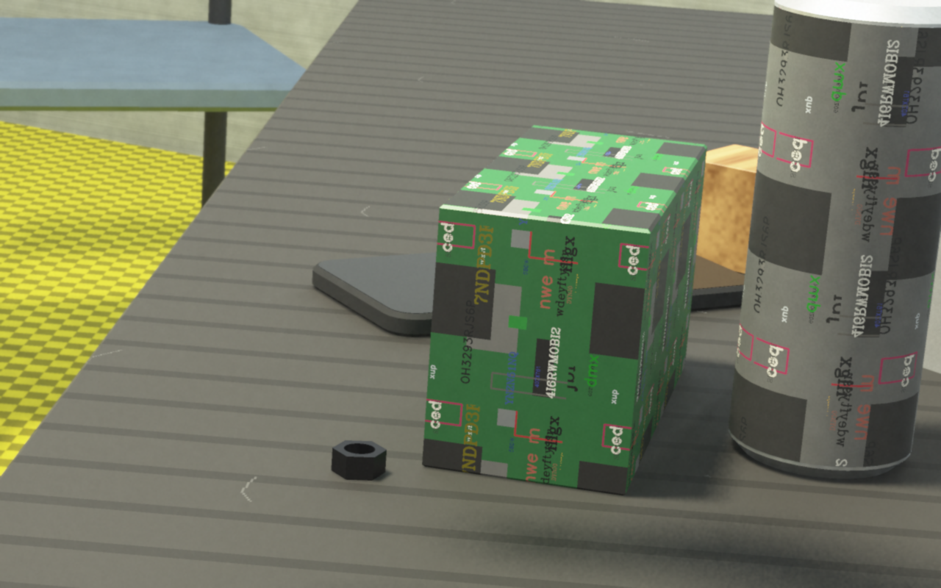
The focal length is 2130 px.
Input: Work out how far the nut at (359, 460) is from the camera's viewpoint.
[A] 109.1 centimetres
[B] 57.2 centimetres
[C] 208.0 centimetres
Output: [B] 57.2 centimetres
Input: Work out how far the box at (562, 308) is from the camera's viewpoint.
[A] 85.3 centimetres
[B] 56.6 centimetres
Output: [B] 56.6 centimetres
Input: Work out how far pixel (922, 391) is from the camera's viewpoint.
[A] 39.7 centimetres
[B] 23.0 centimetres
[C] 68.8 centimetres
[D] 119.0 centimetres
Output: [C] 68.8 centimetres
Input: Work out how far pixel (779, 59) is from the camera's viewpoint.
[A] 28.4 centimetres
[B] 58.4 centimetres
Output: [B] 58.4 centimetres
